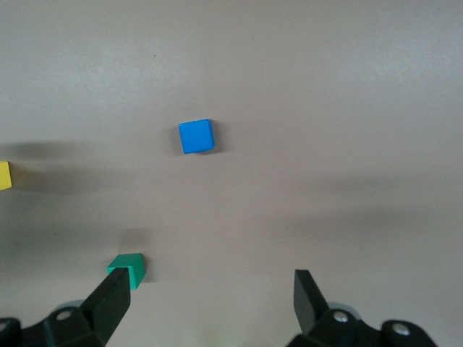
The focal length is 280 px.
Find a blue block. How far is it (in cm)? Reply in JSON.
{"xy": [197, 134], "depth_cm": 45.2}
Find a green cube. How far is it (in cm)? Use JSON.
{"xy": [132, 262], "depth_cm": 52.6}
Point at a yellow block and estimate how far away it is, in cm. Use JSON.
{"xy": [5, 177], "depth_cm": 51.1}
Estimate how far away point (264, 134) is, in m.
0.50
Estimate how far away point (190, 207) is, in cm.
53.2
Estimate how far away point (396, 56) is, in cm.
46.8
